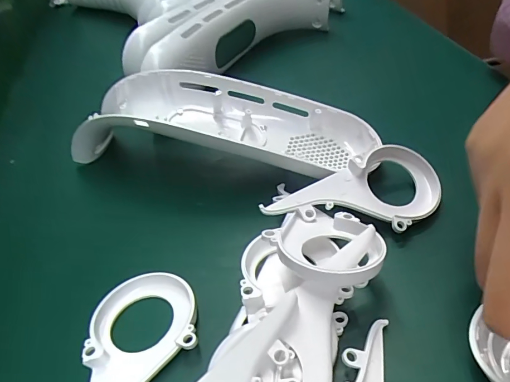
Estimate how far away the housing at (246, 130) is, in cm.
23.4
